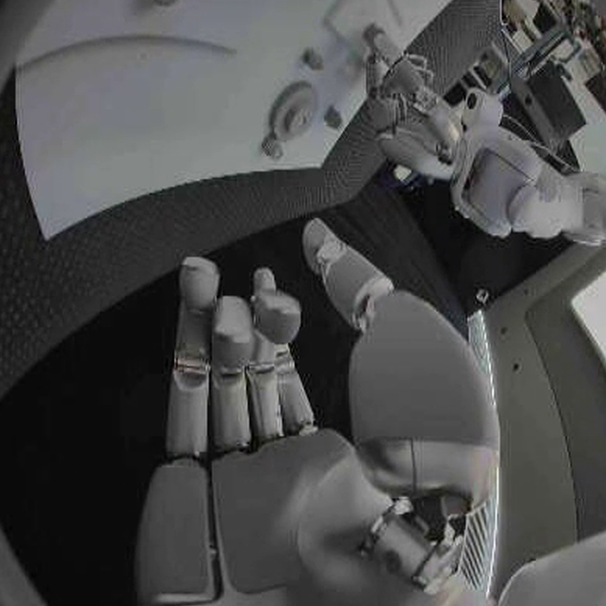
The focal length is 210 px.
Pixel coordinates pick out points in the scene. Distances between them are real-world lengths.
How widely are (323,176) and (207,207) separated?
26.7cm

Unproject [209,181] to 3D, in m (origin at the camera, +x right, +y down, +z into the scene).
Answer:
(-0.104, -0.108, 0.206)

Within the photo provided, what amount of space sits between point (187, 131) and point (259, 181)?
0.146m

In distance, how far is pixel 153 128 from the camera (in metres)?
0.112

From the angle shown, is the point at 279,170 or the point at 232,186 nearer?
the point at 232,186

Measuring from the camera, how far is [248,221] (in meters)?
0.346

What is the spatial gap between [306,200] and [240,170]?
252 mm

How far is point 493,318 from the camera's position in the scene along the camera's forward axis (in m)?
2.008

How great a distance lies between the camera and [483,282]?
2133mm

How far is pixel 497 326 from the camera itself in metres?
1.908

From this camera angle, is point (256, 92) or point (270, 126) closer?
point (256, 92)

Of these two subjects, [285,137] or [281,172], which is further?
[281,172]

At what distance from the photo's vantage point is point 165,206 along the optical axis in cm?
18.2

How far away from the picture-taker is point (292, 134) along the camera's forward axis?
20.8 cm

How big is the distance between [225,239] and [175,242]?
10.4 centimetres

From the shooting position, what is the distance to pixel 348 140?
353 mm

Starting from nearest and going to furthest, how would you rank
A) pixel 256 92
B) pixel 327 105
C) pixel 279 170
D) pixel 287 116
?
pixel 256 92, pixel 287 116, pixel 327 105, pixel 279 170

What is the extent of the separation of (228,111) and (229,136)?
0.026 meters

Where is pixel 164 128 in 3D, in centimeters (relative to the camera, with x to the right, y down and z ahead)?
(-10.6, -10.5, 11.9)

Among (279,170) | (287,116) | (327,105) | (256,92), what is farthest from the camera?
(279,170)

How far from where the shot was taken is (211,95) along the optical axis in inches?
4.98

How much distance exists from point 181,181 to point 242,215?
0.146 metres

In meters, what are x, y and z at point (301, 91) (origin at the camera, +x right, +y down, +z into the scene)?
(-0.004, -0.170, 0.171)
